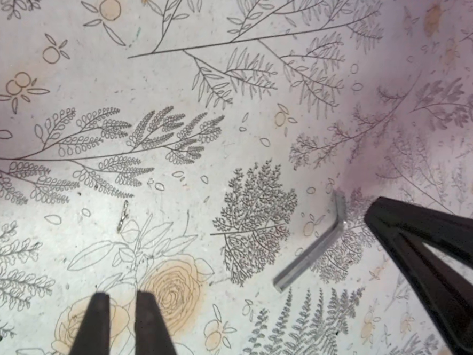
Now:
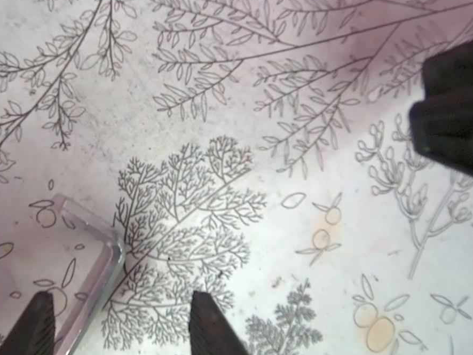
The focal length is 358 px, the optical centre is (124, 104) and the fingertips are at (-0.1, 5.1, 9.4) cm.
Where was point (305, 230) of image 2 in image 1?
[376, 263]
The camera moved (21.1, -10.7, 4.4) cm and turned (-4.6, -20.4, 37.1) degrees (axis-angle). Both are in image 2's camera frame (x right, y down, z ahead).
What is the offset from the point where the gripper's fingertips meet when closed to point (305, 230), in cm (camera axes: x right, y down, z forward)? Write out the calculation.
Match in image 1: (376, 263)
Lens distortion: small
Corrected for the turn = (376, 263) rotated by (4.6, 20.4, -37.1) degrees = (701, -21)
Parallax in x = 701 - 305 = 396 px
Pixels from centre = 701 - 124 = 577 px
Depth = (focal length * move right - pixels from centre * move ahead) / parallax = (358 * 21.1 - 577 * 4.4) / 396 = (7553.8 - 2538.8) / 396 = 5015 / 396 = 12.7 cm
Right of the camera: about 6.4 cm
Down from the camera: about 4.2 cm
From the fingertips = (right, down, depth) - fingertips = (6.4, 4.2, 12.7) - (-0.1, 5.1, 9.4) = (6.5, -0.9, 3.3) cm
Would closing now pinch that exact spot? no
